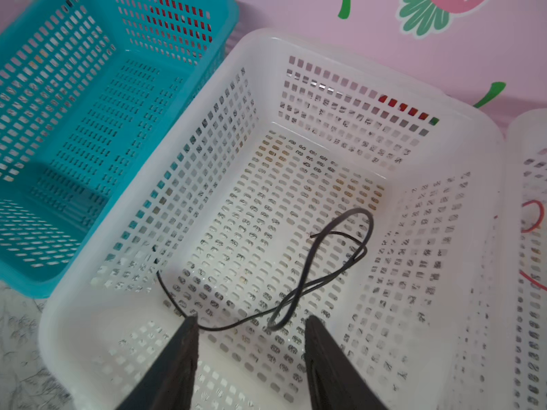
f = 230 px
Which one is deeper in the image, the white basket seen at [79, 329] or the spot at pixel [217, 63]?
the spot at pixel [217, 63]
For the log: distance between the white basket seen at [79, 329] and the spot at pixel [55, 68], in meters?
0.339 meters
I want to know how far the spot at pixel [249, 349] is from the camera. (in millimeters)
248 millimeters
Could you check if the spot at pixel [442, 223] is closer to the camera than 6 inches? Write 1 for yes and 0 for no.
0
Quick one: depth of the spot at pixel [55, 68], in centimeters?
29.1 centimeters
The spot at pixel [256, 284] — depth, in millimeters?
266 millimeters
